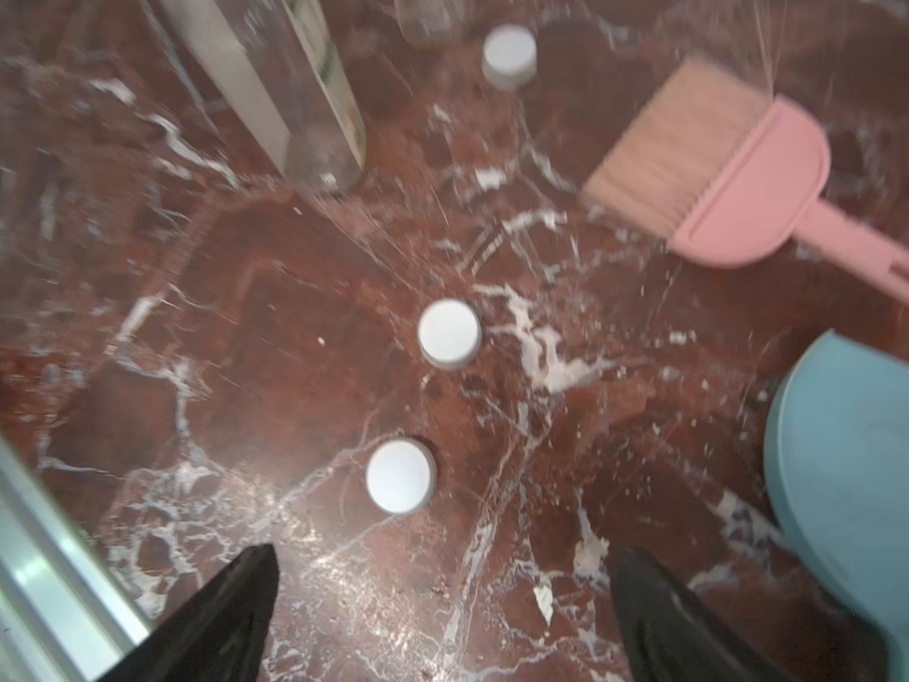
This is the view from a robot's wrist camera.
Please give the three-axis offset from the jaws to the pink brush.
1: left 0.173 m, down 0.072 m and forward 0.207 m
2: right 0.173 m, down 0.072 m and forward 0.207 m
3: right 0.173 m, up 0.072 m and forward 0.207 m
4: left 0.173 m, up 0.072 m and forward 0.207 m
3
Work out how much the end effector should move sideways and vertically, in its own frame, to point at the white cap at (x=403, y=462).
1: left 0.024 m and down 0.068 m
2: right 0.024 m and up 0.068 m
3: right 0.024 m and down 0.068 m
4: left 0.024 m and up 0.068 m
1
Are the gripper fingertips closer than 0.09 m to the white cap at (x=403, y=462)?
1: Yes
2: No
2
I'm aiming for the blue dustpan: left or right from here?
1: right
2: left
1
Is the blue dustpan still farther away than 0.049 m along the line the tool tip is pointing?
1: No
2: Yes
2
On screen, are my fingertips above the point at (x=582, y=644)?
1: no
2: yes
2
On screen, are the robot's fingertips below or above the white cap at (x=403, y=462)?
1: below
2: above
1
